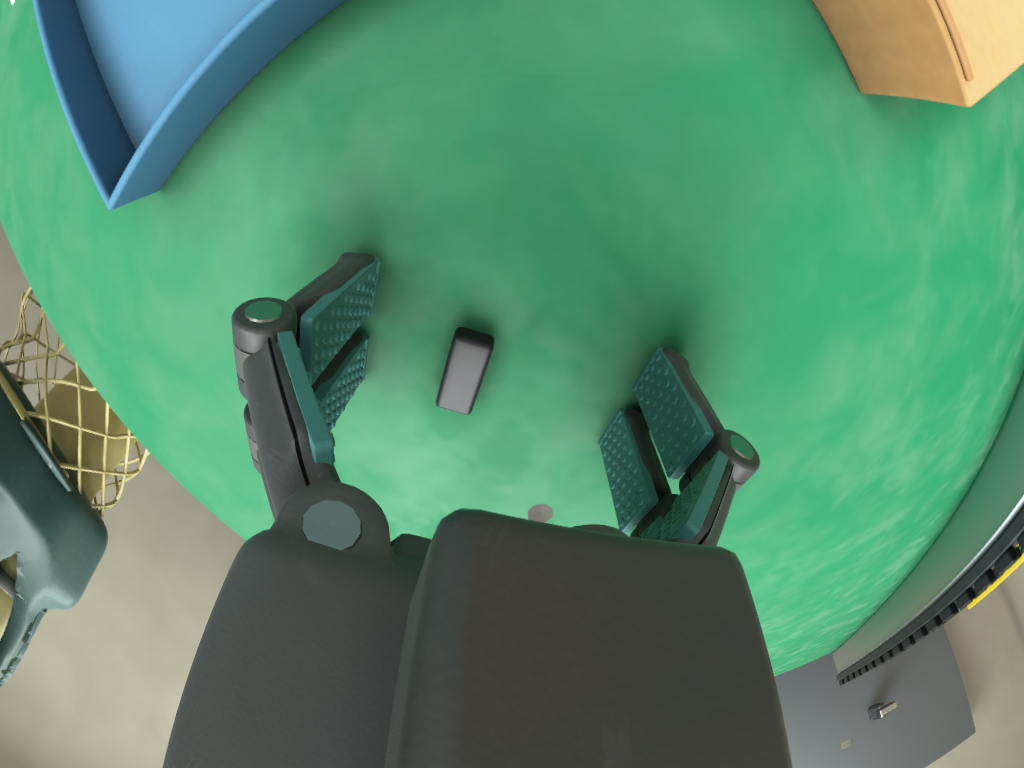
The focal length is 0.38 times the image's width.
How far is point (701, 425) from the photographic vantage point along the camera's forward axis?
10.1cm

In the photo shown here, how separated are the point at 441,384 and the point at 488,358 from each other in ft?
0.067

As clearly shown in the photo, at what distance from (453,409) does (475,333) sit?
0.100ft

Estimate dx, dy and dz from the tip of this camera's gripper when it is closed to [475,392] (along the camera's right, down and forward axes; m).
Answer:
(-0.010, 0.008, 0.003)

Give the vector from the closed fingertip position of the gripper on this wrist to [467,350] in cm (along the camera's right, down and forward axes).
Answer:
(-1.2, -0.6, -0.8)

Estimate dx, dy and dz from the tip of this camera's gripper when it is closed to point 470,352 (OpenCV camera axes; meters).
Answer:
(-0.011, -0.005, -0.007)

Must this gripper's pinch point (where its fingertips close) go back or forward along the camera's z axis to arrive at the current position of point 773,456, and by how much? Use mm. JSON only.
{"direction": "forward", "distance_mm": 33}

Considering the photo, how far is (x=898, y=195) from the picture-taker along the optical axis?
0.288 ft

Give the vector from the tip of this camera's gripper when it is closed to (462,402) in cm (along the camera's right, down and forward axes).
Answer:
(-1.5, 1.2, 0.5)

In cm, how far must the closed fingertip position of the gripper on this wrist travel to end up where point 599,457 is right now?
6.5

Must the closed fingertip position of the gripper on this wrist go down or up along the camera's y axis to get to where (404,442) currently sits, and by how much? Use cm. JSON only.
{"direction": "down", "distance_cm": 3.1}

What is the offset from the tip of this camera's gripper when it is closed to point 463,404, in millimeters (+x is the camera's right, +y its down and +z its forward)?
(-15, 13, 6)

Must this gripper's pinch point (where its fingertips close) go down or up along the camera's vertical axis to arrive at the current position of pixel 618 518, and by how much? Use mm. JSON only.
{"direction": "down", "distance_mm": 52}

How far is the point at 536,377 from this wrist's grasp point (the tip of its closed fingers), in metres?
0.015

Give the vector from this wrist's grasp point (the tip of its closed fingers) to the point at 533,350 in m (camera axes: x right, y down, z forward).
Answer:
(0.011, -0.007, 0.002)

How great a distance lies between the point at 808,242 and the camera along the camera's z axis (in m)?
0.106

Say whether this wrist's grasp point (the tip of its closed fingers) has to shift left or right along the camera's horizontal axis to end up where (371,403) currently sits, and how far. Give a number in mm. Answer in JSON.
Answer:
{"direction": "left", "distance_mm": 55}

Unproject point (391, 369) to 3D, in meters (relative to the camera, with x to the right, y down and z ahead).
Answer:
(-0.046, -0.005, 0.144)

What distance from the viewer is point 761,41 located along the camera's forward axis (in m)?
0.069

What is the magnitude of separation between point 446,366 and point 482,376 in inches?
0.50
